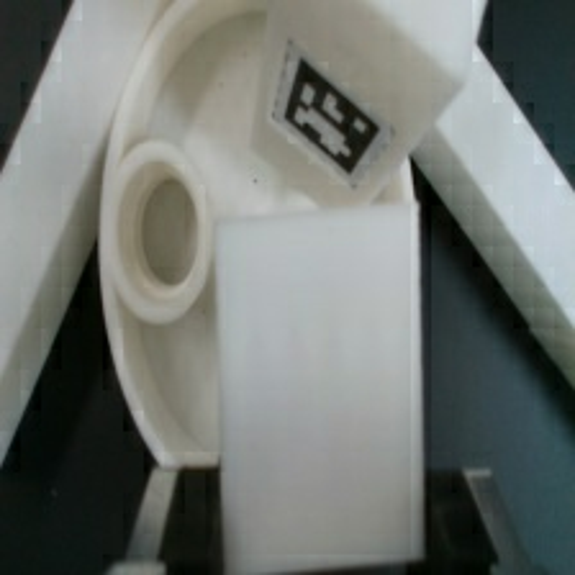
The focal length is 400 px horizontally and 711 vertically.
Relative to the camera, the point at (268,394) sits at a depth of 7.3 centimeters.
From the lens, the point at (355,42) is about 7.5 centimeters away.
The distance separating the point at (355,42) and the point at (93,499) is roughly 13.8 centimeters.
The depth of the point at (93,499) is 15.5 centimeters.
